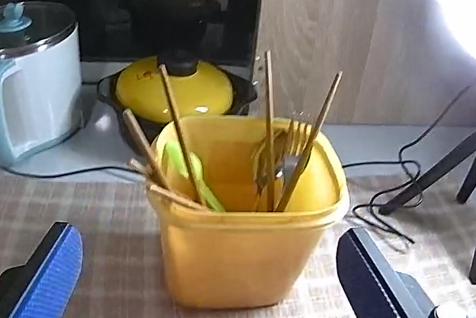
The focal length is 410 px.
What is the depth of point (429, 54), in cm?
56.4
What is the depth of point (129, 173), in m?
0.476
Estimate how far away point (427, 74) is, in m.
0.580
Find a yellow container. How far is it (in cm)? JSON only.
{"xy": [244, 256], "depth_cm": 27.9}
